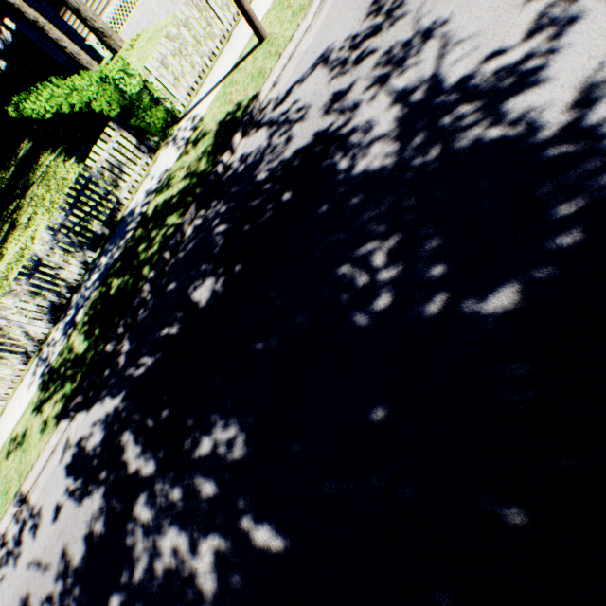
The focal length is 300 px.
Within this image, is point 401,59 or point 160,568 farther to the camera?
point 401,59

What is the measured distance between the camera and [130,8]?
20516mm

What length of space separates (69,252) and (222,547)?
27.0 feet

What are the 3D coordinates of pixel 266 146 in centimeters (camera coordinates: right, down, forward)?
(-71, -303, 586)

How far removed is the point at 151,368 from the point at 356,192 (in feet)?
14.9

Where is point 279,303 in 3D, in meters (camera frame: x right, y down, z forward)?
(-0.33, 0.01, 4.30)

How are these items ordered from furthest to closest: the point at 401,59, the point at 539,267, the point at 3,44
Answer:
the point at 3,44, the point at 401,59, the point at 539,267

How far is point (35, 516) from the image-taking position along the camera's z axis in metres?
5.87

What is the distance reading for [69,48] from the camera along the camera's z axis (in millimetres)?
13078

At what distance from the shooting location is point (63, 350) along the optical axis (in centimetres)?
746

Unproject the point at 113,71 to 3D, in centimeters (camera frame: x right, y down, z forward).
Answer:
(-470, -573, 750)

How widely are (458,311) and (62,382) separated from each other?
26.9 feet

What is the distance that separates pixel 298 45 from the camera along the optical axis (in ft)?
21.4

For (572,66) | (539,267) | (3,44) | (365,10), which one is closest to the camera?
(539,267)

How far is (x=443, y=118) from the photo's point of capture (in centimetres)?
385

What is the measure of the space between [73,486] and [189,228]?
530cm

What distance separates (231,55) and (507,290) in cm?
913

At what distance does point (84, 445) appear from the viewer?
577 centimetres

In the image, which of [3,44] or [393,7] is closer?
[393,7]

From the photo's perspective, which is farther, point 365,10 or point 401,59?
point 365,10

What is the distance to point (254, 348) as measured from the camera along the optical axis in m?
4.27

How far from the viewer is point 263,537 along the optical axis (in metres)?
3.29

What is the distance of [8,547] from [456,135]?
418 inches
